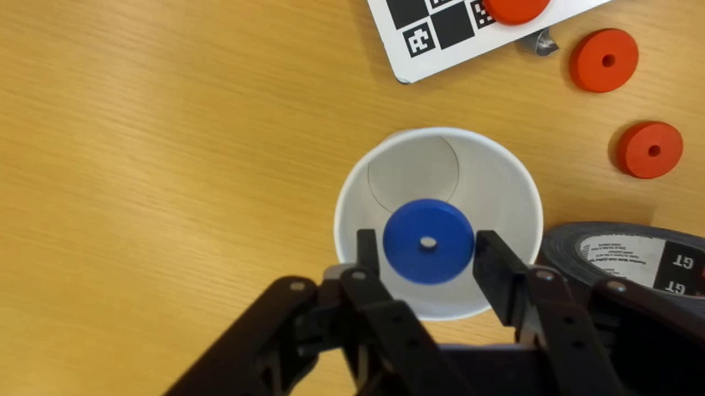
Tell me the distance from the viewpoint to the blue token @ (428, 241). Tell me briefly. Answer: The camera depth at the blue token @ (428, 241) is 16.9 centimetres.
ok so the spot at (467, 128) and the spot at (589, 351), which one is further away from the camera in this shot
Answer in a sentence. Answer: Between the spot at (467, 128) and the spot at (589, 351), the one lying at greater depth is the spot at (467, 128).
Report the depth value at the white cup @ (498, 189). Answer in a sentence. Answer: The range from the camera to the white cup @ (498, 189) is 20.6 centimetres.
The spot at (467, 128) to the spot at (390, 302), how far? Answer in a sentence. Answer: The real-world distance between the spot at (467, 128) and the spot at (390, 302) is approximately 18.9 centimetres.
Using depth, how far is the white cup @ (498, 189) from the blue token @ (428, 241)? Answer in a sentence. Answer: The vector from the white cup @ (498, 189) to the blue token @ (428, 241) has a length of 6.0 centimetres.
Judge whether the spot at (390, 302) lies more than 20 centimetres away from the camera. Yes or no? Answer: No.
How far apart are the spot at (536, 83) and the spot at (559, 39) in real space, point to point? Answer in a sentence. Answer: The vector from the spot at (536, 83) to the spot at (559, 39) has a length of 2.8 centimetres.
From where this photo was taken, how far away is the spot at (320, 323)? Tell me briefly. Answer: The depth of the spot at (320, 323) is 11.5 centimetres.
